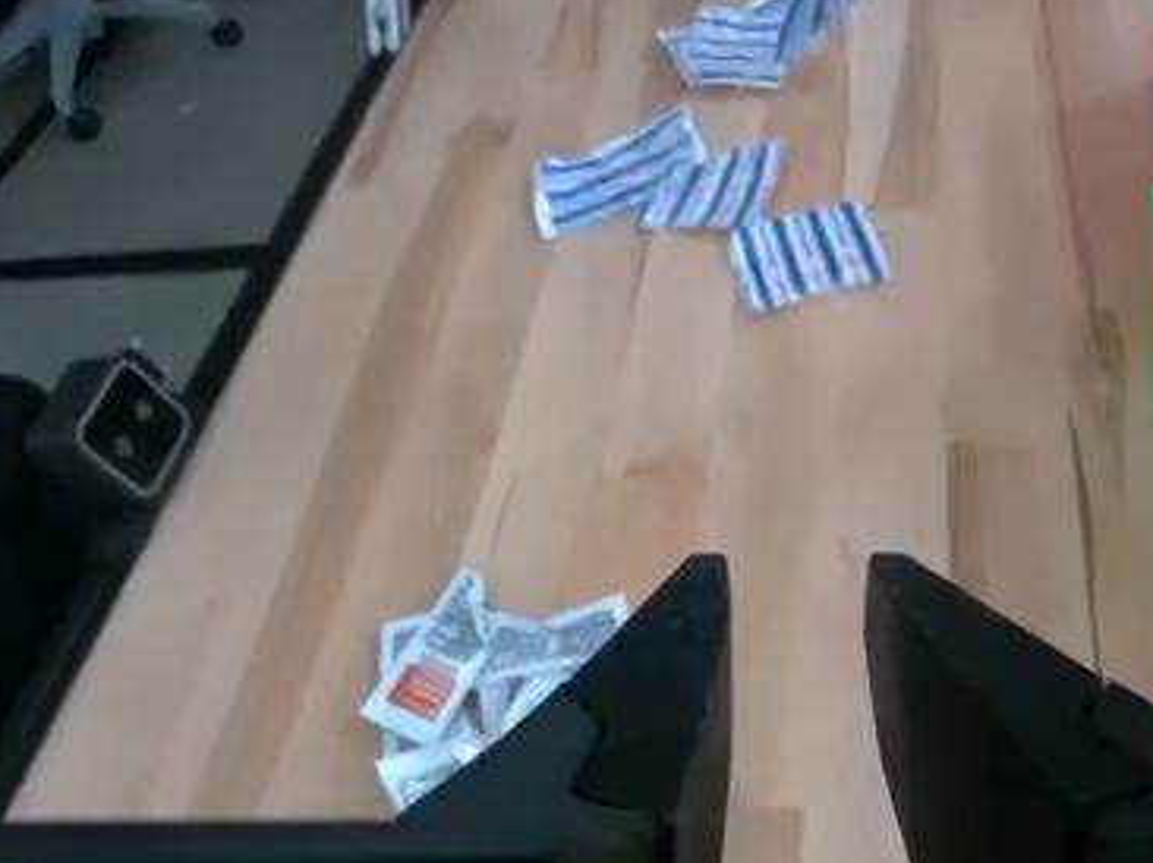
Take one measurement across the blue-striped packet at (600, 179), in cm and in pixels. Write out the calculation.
Real size ≈ 8.8 cm
Opposite edges: (533, 207), (700, 140)
Size in pixels = √((700 - 533)² + (207 - 140)²) = 180 px
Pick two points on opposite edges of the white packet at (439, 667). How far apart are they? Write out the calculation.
Real size ≈ 5.2 cm
Opposite edges: (395, 733), (484, 600)
Size in pixels = √((484 - 395)² + (733 - 600)²) = 160 px
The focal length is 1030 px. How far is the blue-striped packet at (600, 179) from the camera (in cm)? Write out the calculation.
Depth = focal length × real size / size in pixels = 1030 × 8.8 / 180 = 50.4 cm
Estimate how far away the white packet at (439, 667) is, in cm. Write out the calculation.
Depth = focal length × real size / size in pixels = 1030 × 5.2 / 160 = 33.5 cm
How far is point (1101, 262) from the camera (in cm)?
41.7
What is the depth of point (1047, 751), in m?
0.065
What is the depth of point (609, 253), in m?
0.470
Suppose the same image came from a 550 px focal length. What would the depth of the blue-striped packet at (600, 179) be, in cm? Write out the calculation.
Depth = focal length × real size / size in pixels = 550 × 8.8 / 180 = 26.9 cm
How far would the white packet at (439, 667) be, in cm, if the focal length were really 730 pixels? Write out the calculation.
Depth = focal length × real size / size in pixels = 730 × 5.2 / 160 = 23.7 cm
